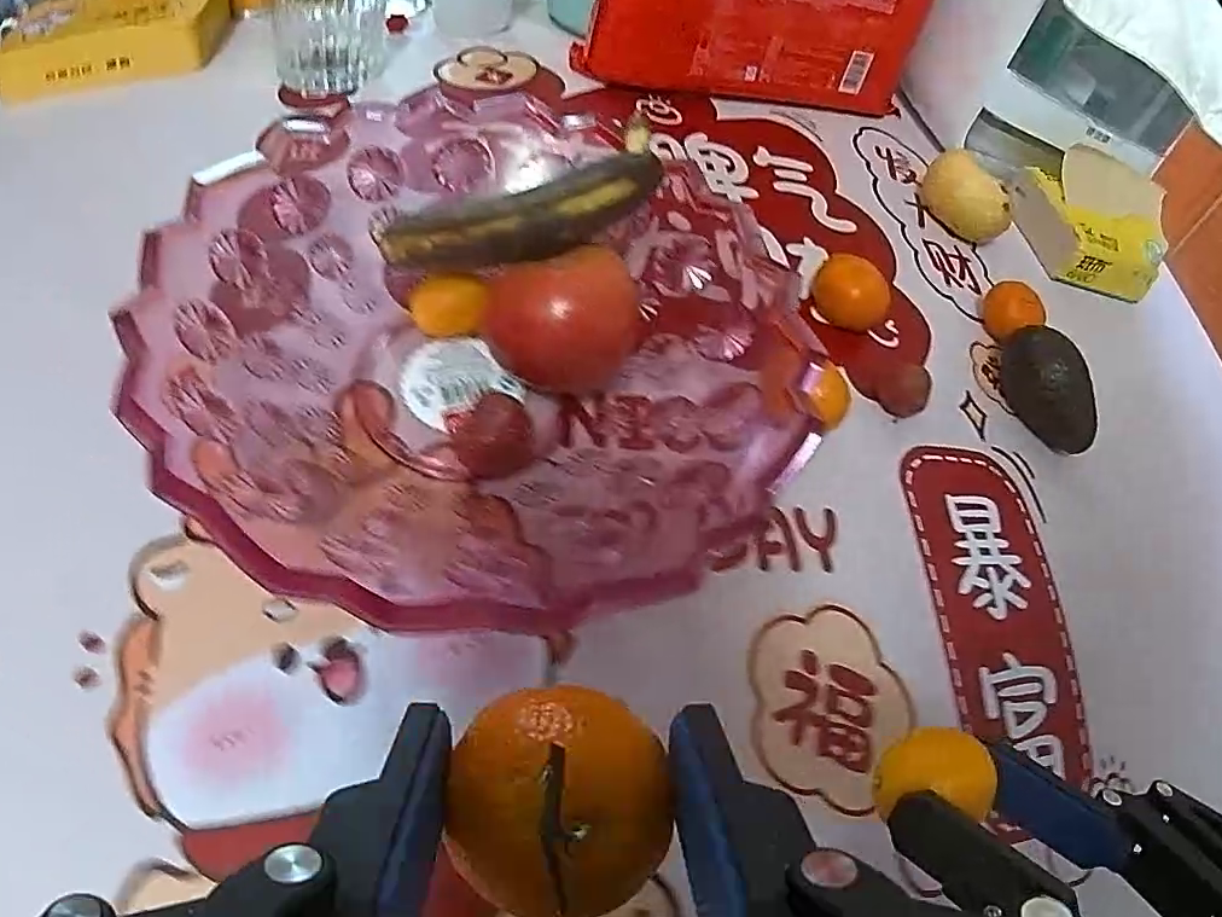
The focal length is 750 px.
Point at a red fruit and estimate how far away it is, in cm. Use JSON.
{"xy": [489, 434], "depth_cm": 28.8}
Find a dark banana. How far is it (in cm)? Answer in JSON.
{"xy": [524, 210], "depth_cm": 27.0}
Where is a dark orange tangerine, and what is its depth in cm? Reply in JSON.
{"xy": [559, 818], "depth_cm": 10.3}
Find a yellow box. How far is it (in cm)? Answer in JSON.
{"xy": [106, 38], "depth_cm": 37.1}
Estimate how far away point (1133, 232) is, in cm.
44.3
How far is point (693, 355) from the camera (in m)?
0.314
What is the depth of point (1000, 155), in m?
0.491
